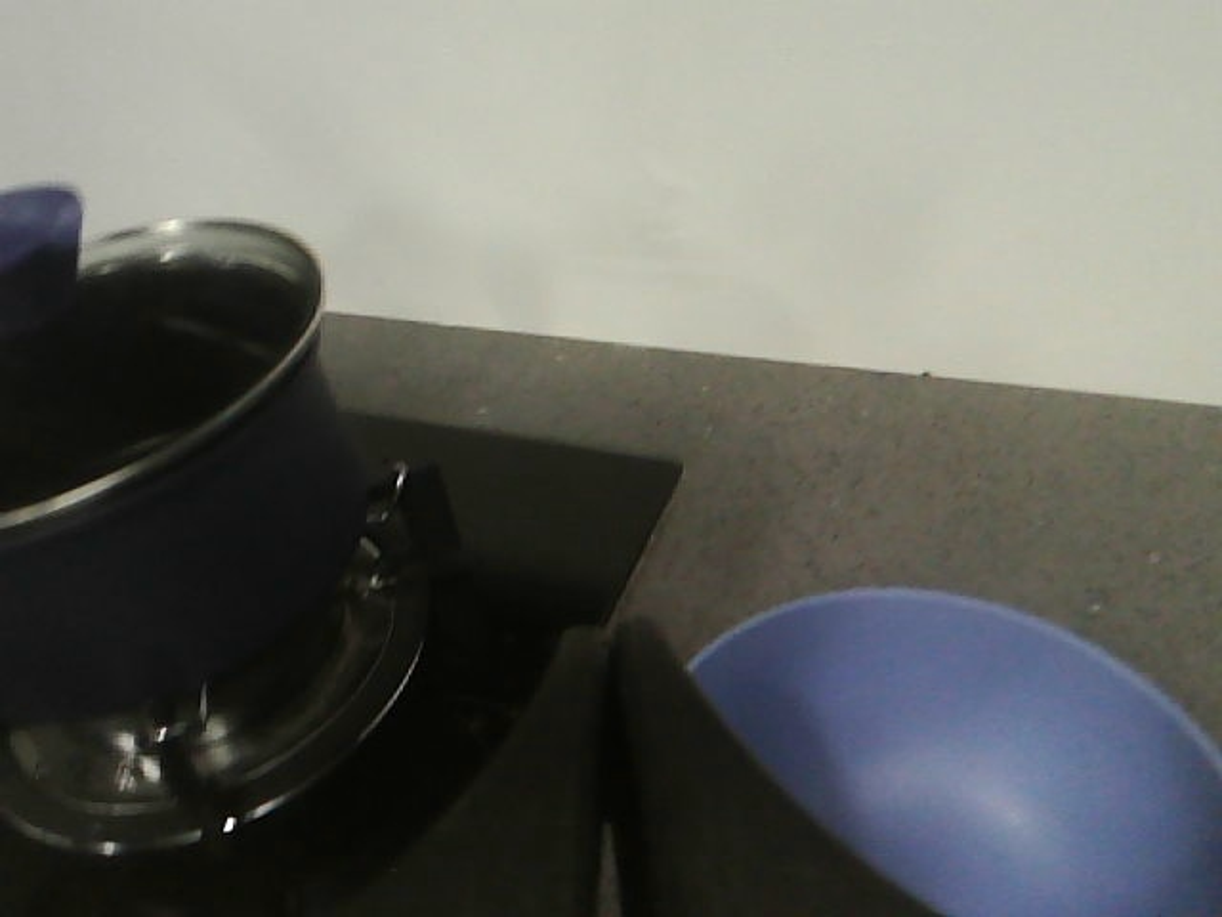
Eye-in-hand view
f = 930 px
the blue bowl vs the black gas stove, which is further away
black gas stove
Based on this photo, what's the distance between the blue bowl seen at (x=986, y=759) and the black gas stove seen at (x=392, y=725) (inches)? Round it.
8
